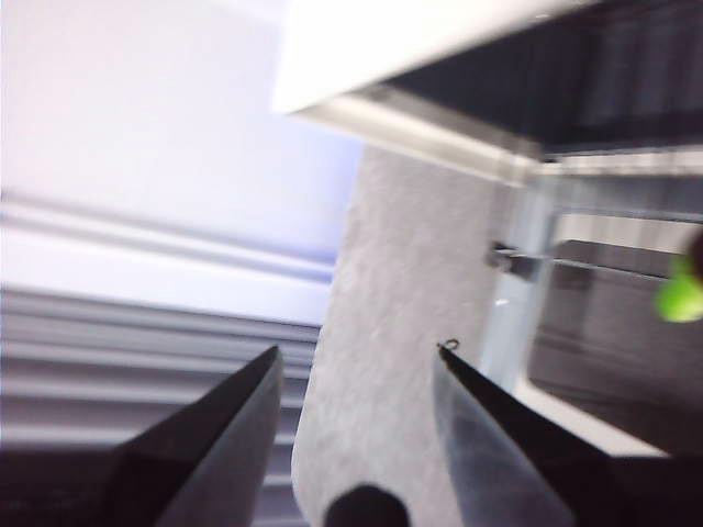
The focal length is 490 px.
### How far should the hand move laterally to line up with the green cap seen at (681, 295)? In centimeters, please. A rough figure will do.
My estimate is 11 centimetres right.

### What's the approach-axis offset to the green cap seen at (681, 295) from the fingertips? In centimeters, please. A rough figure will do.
Approx. 3 centimetres.

